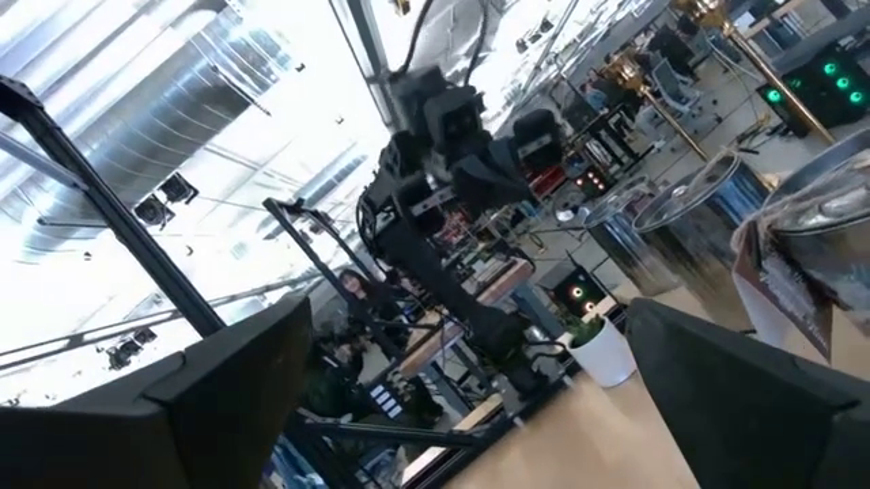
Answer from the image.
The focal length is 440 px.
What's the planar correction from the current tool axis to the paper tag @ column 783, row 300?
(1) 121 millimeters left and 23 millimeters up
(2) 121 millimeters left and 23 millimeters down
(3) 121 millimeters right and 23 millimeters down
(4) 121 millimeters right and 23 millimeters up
(3)
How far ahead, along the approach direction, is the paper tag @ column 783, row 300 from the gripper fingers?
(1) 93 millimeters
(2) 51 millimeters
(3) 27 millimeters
(2)
